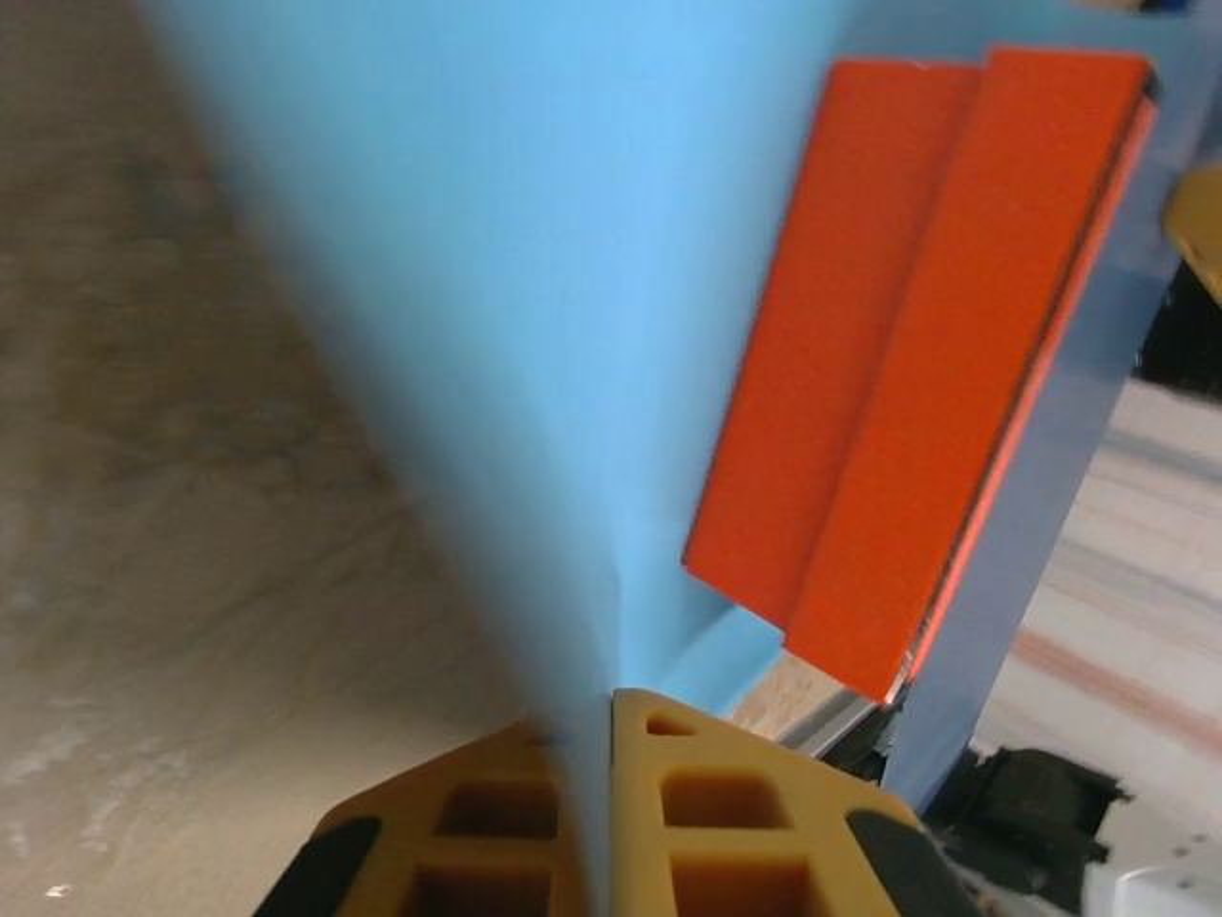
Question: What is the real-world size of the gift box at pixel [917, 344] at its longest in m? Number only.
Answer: 0.146

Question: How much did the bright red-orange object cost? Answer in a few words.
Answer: Can't tell from the photo.

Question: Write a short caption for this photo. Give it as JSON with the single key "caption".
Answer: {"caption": "A gripper with yellow-orange fingers at the edge of a light blue sheet, beside a bright red-orange object"}

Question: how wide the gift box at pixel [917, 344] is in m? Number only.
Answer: 0.070

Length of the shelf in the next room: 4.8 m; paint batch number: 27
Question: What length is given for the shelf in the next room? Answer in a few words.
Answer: 4.8 m

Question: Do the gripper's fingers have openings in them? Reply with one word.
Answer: Yes

